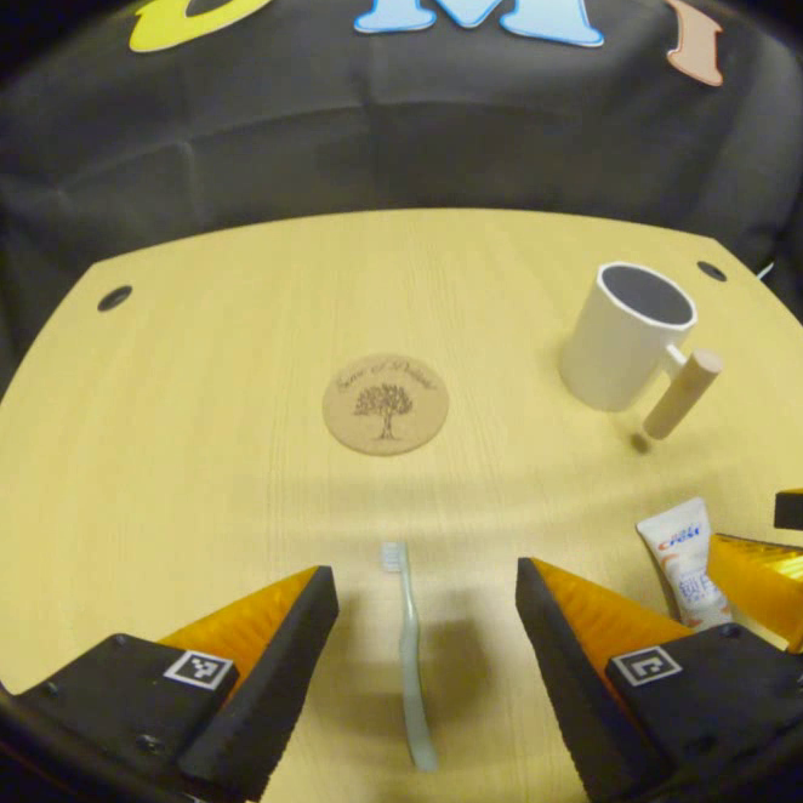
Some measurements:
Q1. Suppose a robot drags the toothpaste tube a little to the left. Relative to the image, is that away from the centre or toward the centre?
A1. toward the centre

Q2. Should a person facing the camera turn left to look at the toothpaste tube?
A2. yes

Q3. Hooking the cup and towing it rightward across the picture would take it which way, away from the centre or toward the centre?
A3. away from the centre

